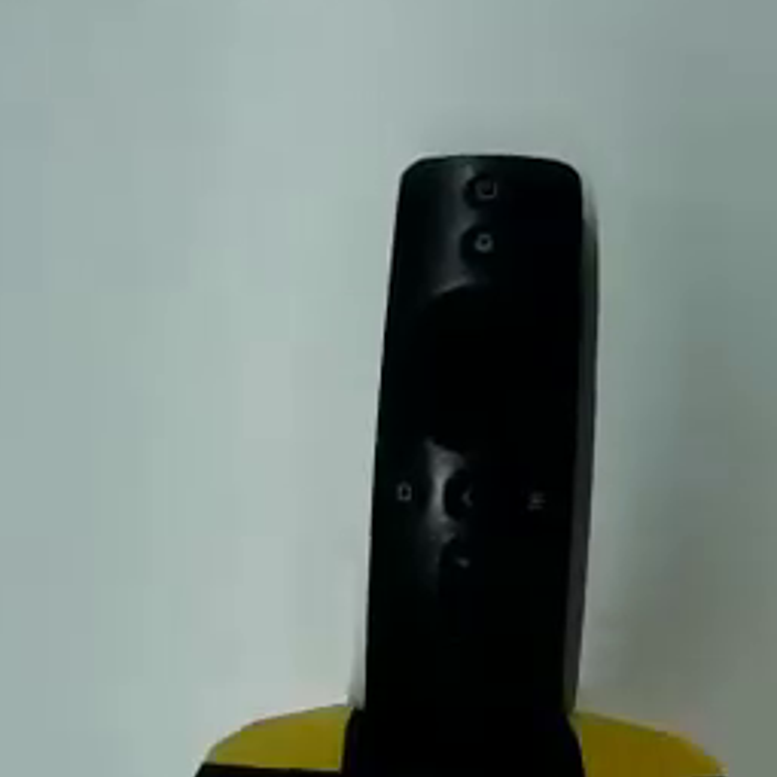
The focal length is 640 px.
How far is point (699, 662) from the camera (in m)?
0.124
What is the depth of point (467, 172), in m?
0.118
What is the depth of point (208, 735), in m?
0.126
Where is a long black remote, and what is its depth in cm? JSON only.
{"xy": [486, 358], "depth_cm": 11.3}
